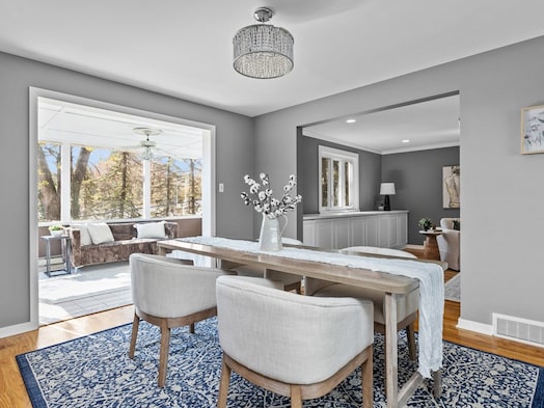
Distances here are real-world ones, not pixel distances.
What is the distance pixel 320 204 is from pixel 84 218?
15.3 feet

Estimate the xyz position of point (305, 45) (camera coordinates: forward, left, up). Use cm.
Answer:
(261, -26, 125)

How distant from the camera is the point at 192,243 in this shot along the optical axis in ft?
8.79

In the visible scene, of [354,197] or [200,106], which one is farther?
[354,197]

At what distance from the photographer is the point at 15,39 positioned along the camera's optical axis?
8.07 feet

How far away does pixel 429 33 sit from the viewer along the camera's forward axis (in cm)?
248

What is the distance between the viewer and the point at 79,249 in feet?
17.2

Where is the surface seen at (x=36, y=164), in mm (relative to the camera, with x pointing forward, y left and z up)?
(2833, 2068, 346)

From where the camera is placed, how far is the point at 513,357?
2316mm

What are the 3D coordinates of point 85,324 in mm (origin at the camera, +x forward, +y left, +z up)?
(2923, 1702, -1099)

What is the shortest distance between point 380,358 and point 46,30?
333 centimetres

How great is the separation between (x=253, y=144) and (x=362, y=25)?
266 centimetres

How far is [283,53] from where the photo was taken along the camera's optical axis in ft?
6.59

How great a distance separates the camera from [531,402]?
1777 mm

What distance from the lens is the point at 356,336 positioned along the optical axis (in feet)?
4.73

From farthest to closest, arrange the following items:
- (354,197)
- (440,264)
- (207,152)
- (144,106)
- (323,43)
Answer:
(354,197)
(207,152)
(144,106)
(323,43)
(440,264)

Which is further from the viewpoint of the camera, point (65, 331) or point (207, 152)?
point (207, 152)

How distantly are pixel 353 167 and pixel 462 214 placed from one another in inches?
168

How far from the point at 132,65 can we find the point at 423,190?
6.46 meters

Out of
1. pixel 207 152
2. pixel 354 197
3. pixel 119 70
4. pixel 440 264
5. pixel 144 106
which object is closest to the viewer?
pixel 440 264

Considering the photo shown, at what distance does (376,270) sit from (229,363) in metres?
0.83

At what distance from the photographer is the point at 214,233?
4239mm
